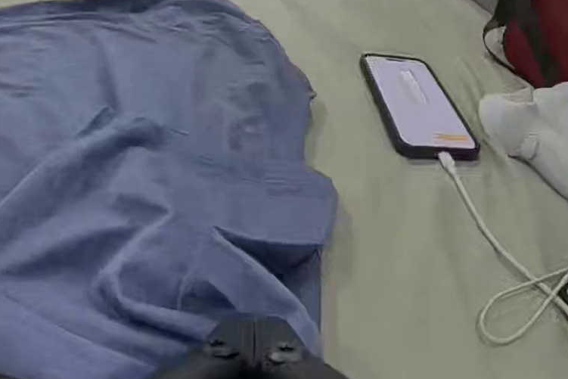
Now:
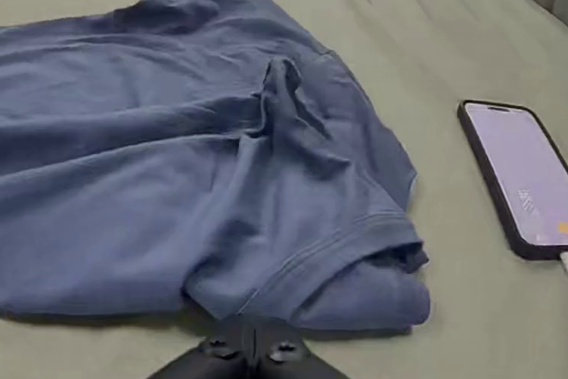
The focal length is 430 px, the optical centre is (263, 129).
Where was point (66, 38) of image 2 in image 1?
[41, 16]
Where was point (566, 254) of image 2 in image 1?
[442, 154]
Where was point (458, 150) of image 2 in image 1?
[358, 90]
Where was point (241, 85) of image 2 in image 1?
[186, 49]
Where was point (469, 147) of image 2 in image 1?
[366, 86]
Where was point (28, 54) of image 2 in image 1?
[10, 28]
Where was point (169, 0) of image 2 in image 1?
out of view
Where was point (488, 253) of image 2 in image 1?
[375, 152]
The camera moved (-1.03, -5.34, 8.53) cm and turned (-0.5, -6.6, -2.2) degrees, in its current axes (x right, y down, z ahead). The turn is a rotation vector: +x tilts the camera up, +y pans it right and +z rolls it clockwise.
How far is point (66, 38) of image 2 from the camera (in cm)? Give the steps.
Match in image 1: (41, 16)
Lens distortion: too large to triangulate
Estimated depth ≈ 36.2 cm
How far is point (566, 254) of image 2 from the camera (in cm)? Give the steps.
Match in image 1: (442, 154)
Lens distortion: too large to triangulate
Estimated depth ≈ 21.5 cm
